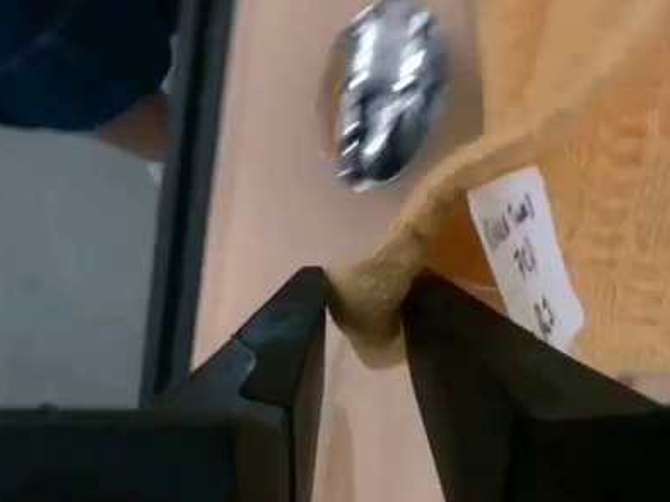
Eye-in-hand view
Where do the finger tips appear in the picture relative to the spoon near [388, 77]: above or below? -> Below.
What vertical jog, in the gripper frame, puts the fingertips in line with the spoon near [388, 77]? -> 34 mm up.
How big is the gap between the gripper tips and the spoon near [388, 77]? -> 62 mm.
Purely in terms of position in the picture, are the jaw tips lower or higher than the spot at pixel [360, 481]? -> Higher.
